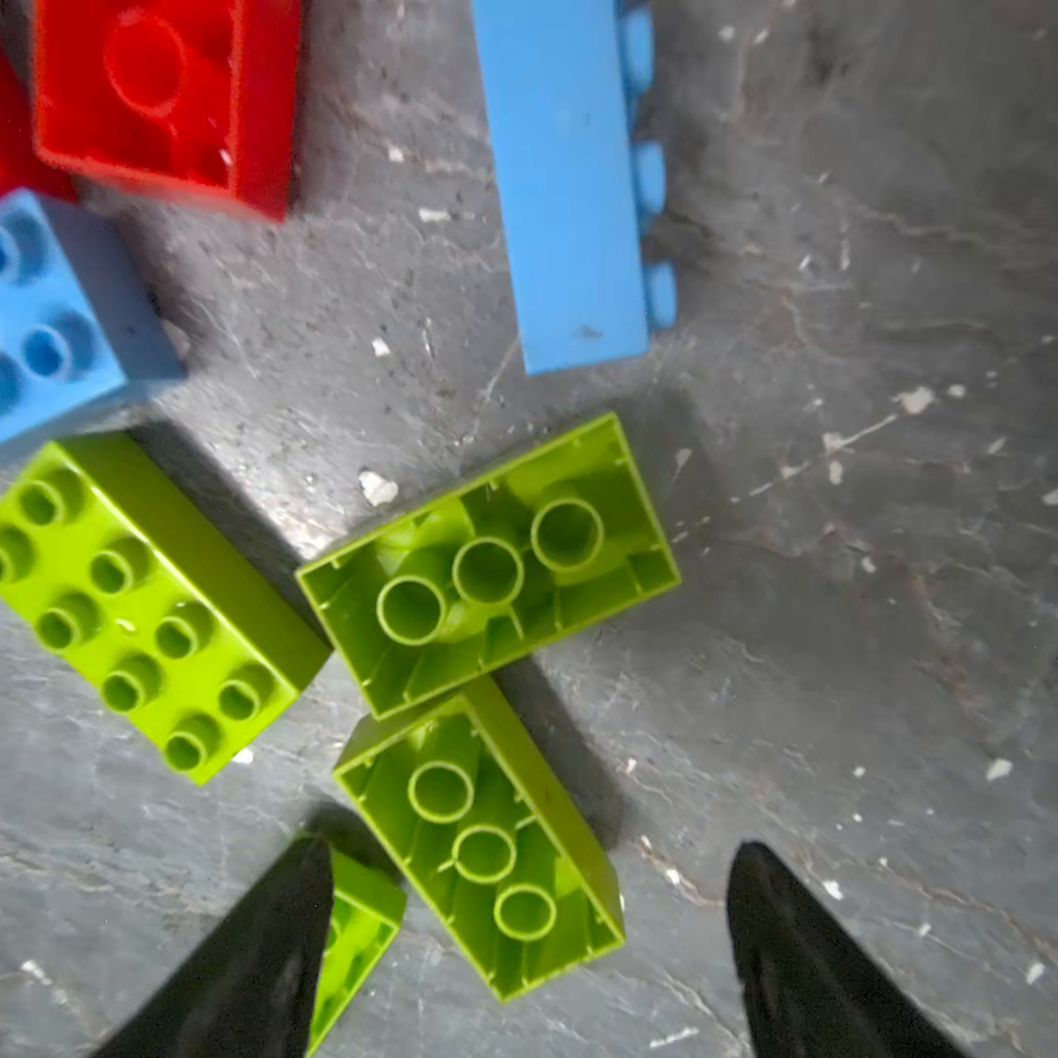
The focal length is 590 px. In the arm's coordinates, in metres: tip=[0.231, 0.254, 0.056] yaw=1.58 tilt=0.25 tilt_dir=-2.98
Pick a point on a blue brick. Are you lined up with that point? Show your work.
Blue brick: at (565, 53)
Going straight down, the gripper lands at: (531, 758)
Error right in the image ≈ 0.005 m
Error up in the image ≈ 0.112 m
Image right, in the arm's axes = (cos(yaw), sin(yaw)) = (cos(1.58), sin(1.58)) = (-0.009, 1.000)
Image up, in the arm's axes = (-sin(yaw), cos(yaw)) = (-1.000, -0.009)
Move = error right × image right + error up × image up = 0.005 × (-0.009, 1.000) + 0.112 × (-1.000, -0.009) = (-0.112, 0.004) m
New position = tip + move = (0.231, 0.254) + (-0.112, 0.004) = (0.119, 0.258) m
Distance to move = √((-0.112)² + 0.004²) = 0.112 m
Lined up (within 0.02 m)? 0.112 ≥ 0.02, so no
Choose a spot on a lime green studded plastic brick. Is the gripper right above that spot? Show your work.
Lime green studded plastic brick: at (95, 548)
Going straight down, the gripper lands at: (531, 758)
Error right in the image ≈ -0.083 m
Error up in the image ≈ 0.043 m
Image right, in the arm's axes = (cos(yaw), sin(yaw)) = (cos(1.58), sin(1.58)) = (-0.009, 1.000)
Image up, in the arm's axes = (-sin(yaw), cos(yaw)) = (-1.000, -0.009)
Move = error right × image right + error up × image up = -0.083 × (-0.009, 1.000) + 0.043 × (-1.000, -0.009) = (-0.042, -0.083) m
New position = tip + move = (0.231, 0.254) + (-0.042, -0.083) = (0.189, 0.171) m
Distance to move = √((-0.042)² + (-0.083)²) = 0.093 m
Lined up (within 0.02 m)? 0.093 ≥ 0.02, so no
